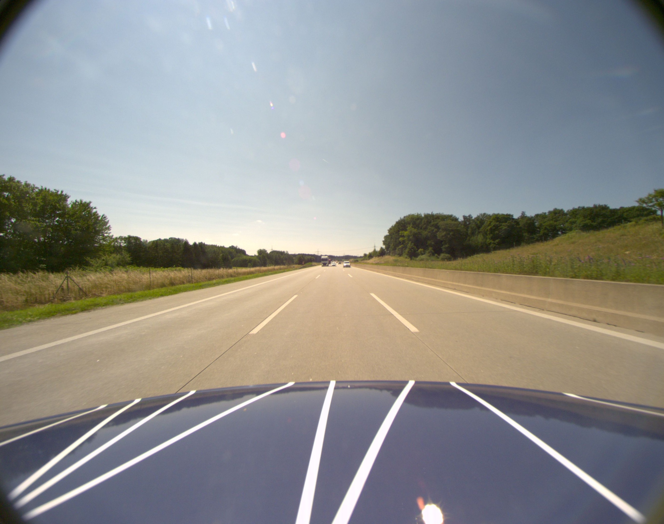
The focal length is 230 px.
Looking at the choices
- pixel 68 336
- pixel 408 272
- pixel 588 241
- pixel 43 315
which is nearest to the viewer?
pixel 68 336

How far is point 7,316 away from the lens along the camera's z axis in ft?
28.2

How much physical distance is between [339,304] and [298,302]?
1.80 metres

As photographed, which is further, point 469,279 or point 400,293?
point 400,293

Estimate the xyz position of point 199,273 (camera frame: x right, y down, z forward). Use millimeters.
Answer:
(-14712, 1015, 25727)

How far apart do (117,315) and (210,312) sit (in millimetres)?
3319

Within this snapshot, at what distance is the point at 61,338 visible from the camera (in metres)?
5.71

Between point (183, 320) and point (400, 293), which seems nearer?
point (183, 320)

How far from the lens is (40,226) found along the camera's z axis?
3026cm

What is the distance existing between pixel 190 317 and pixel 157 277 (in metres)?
15.9

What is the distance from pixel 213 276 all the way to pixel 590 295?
27505mm

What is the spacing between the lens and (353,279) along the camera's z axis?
21031 mm

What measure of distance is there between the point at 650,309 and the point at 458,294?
6.26m

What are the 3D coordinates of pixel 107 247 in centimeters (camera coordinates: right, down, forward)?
(-3706, -289, 3833)

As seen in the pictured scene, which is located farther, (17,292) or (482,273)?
(17,292)

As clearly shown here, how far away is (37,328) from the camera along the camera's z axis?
21.9 feet

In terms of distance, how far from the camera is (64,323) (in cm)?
720

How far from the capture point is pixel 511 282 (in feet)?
26.1

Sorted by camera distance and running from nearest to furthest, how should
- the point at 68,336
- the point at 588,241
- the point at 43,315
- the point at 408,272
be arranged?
the point at 68,336 → the point at 43,315 → the point at 408,272 → the point at 588,241

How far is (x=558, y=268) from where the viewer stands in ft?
24.5

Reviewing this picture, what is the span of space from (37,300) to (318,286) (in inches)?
520

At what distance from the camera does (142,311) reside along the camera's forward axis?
882 cm

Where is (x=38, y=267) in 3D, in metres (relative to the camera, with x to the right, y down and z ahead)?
(-37.70, 0.34, 29.78)
